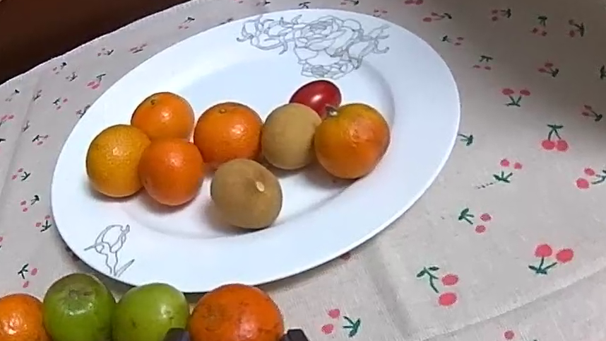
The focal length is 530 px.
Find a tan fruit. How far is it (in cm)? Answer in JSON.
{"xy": [290, 126], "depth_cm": 21.6}
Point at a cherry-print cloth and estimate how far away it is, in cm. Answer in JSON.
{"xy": [604, 244], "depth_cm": 15.3}
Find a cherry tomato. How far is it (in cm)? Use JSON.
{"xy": [321, 94], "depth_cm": 23.2}
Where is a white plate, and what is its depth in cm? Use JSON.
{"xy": [255, 62], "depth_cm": 29.9}
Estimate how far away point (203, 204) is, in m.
0.231
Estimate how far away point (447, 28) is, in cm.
27.7
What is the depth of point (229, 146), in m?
0.225
